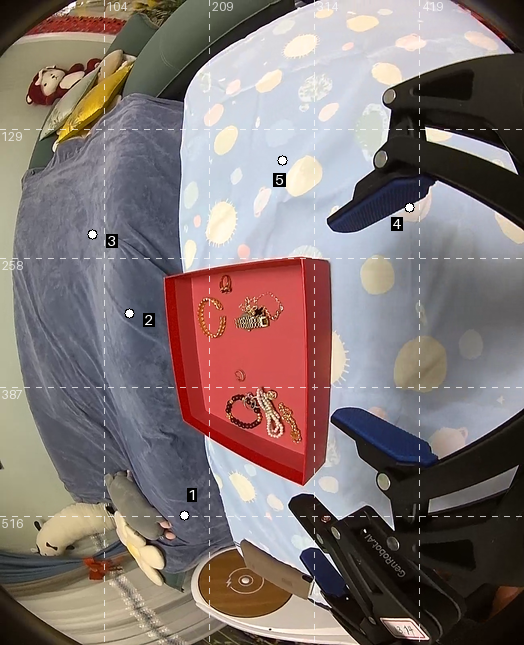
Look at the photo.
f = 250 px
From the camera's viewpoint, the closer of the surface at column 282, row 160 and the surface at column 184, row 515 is the surface at column 282, row 160.
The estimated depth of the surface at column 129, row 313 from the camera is 28 inches.
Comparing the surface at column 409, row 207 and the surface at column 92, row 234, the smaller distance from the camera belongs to the surface at column 409, row 207.
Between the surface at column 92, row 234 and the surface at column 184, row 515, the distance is 50 inches.
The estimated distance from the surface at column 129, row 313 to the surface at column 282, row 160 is 26 inches.
